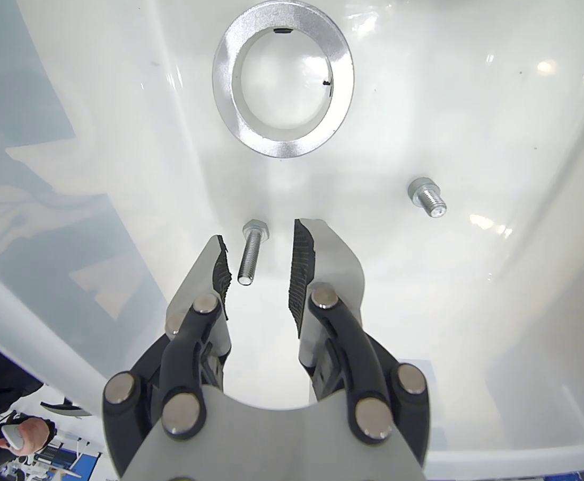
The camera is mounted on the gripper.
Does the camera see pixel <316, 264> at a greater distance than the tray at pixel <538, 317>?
No.
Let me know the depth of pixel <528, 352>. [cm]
20.1 cm.
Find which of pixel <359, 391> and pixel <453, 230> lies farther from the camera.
Pixel <453, 230>.
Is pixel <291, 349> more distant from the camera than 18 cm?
Yes.
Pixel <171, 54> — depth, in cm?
9.5 cm.
